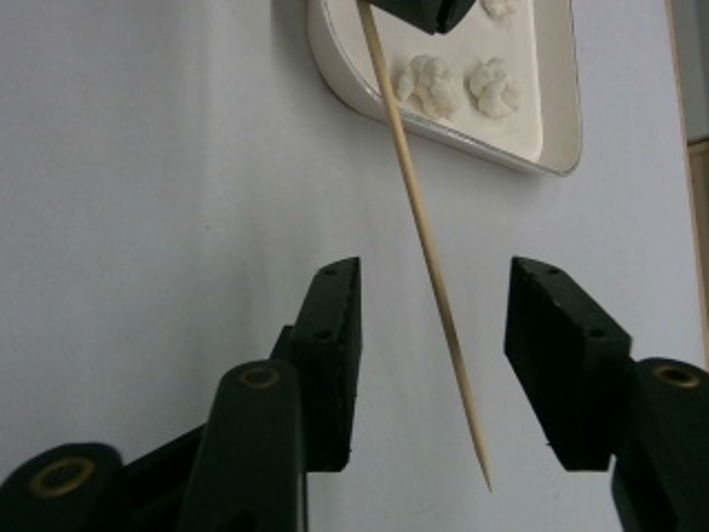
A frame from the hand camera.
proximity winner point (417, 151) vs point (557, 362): point (557, 362)
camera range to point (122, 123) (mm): 115
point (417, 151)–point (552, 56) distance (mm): 112
